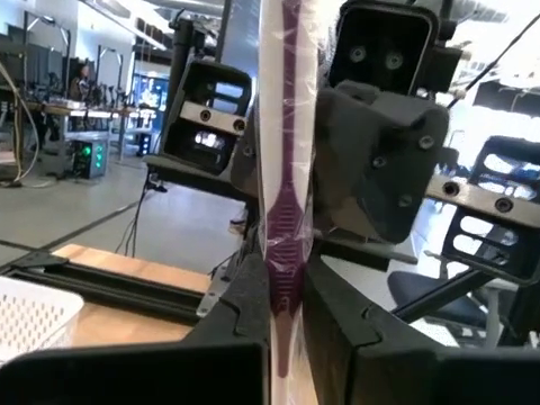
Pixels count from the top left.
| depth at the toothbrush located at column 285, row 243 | 95 mm |
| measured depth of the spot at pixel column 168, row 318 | 520 mm |
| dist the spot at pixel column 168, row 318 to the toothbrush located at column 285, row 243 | 478 mm |
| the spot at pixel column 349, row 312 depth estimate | 71 mm |
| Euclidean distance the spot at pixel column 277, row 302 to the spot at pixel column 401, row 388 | 35 mm |
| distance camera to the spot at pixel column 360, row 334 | 63 mm |
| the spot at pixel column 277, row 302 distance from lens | 75 mm |
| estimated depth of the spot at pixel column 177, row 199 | 4313 mm |
